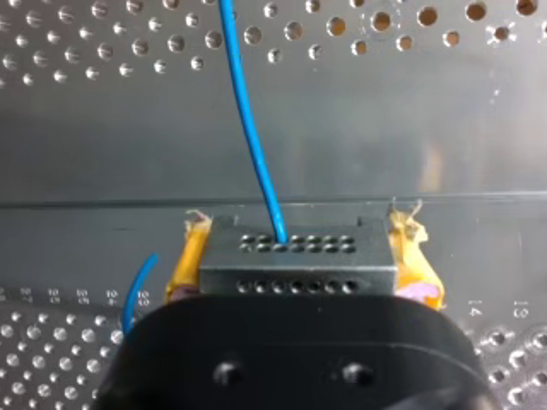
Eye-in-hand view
### i need the depth for the connector at (x=294, y=260)
(in meters)
0.105

### For this photo, is pixel (x=450, y=257) or pixel (x=134, y=315) closer to the camera?
pixel (x=450, y=257)

### Of the two, pixel (x=508, y=332) and the table at (x=64, y=137), which is closest to the camera?
pixel (x=508, y=332)

